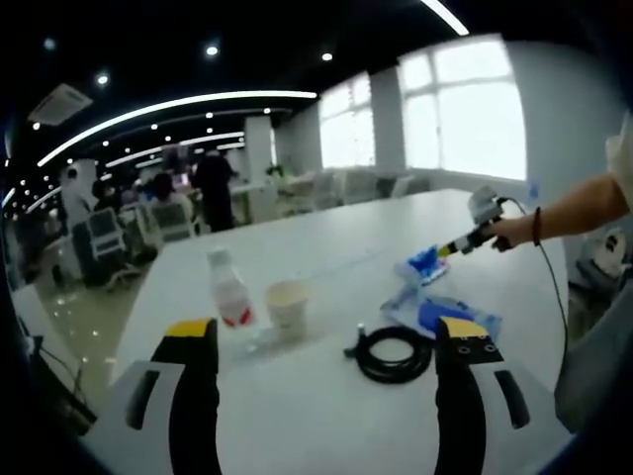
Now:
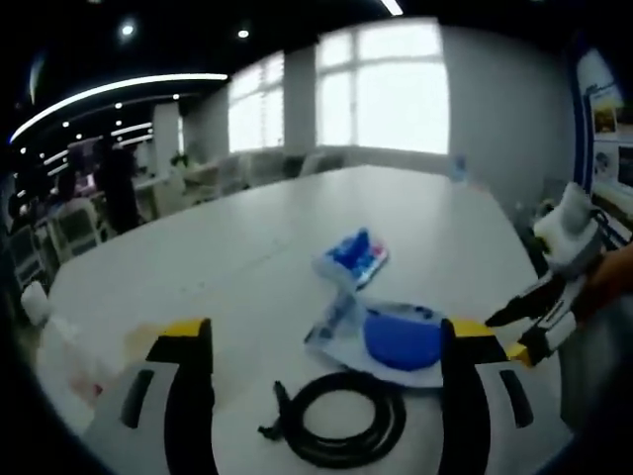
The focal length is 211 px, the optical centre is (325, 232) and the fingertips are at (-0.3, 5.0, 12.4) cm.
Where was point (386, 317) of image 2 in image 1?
[436, 304]
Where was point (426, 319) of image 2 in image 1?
[463, 309]
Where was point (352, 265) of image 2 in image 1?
[422, 269]
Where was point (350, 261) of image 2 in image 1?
[421, 267]
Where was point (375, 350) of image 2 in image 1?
[422, 321]
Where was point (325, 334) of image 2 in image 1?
[394, 307]
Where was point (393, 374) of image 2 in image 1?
[431, 334]
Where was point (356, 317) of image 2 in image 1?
[416, 301]
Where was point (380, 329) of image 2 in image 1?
[429, 310]
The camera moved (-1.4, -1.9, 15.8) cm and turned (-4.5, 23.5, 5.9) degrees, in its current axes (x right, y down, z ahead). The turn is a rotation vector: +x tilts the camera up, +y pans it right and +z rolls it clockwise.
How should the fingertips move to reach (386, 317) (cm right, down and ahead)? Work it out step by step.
Same point in image 1: (436, 304)
Lens distortion: noticeable, but triangulation still works here
Corrected for the turn = (436, 304) rotated by (4.5, -23.5, -5.9) degrees = (345, 273)
Parallax in y = 273 - 317 = -44 px
Pixels from centre = 273 - 232 = 41 px
Depth = (focal length · move down - pixels from centre · move ahead) / parallax = (211 · (-1.9) - 41 · 15.8) / (-44) = (-400.9 - 647.8) / (-44) = -1048.7 / (-44) = 23.8 cm
Right of the camera ≈ 7.6 cm
Down from the camera ≈ 10.6 cm
From the fingertips = (right, down, depth) - fingertips = (7.6, 10.6, 23.8) - (-0.3, 5.0, 12.4) = (7.9, 5.6, 11.4) cm
Between the fingers? no
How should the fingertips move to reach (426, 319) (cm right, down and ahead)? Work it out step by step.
Same point in image 1: (463, 309)
Lens distortion: too large to triangulate
Depth by eye ≈ 23.6 cm
Right of the camera ≈ 13.3 cm
Down from the camera ≈ 11.4 cm
From the fingertips = (right, down, depth) - fingertips = (13.3, 11.4, 23.6) - (-0.3, 5.0, 12.4) = (13.6, 6.4, 11.2) cm
Between the fingers? no
